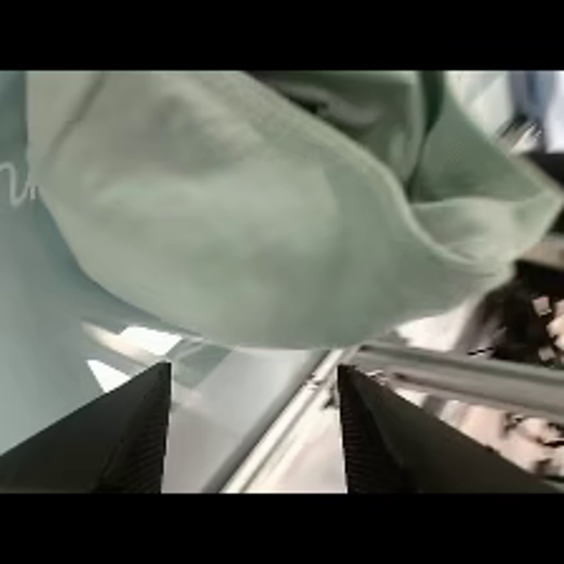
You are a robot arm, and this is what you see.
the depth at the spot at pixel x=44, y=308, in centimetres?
22.9 centimetres.
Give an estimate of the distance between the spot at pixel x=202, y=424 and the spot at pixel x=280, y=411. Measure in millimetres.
63 millimetres.
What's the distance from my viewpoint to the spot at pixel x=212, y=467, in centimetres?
31.0 centimetres.
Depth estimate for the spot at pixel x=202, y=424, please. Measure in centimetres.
30.1 centimetres.
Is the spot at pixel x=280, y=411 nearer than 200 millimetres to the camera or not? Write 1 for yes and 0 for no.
0
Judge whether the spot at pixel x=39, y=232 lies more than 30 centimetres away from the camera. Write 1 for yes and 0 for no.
0
